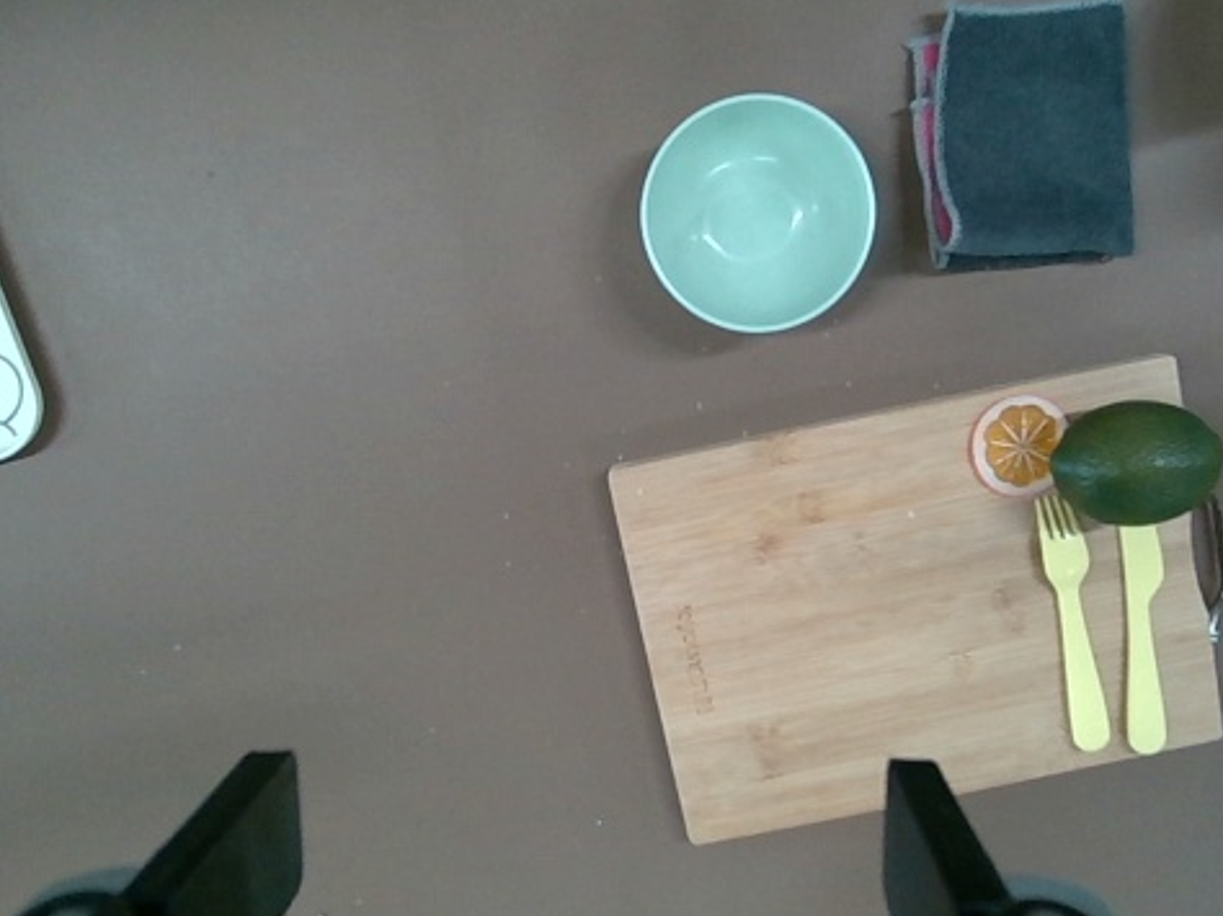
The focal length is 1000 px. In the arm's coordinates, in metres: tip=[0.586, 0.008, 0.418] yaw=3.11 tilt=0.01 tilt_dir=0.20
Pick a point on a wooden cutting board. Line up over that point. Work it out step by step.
Wooden cutting board: at (847, 607)
Going straight down, the gripper lands at: (650, 437)
Offset right in the image ≈ 0.113 m
Offset up in the image ≈ -0.099 m
Image right, in the arm's axes = (cos(yaw), sin(yaw)) = (cos(3.11), sin(3.11)) = (-1.000, 0.032)
Image up, in the arm's axes = (-sin(yaw), cos(yaw)) = (-0.032, -1.000)
Move = offset right × image right + offset up × image up = 0.113 × (-1.000, 0.032) + (-0.099) × (-0.032, -1.000) = (-0.110, 0.103) m
Target = tip + move = (0.586, 0.008) + (-0.110, 0.103) = (0.476, 0.111) m
Length of the move = √((-0.110)² + 0.103²) = 0.151 m
Lined up to begin with (within 0.02 m)? 0.151 ≥ 0.02, so no
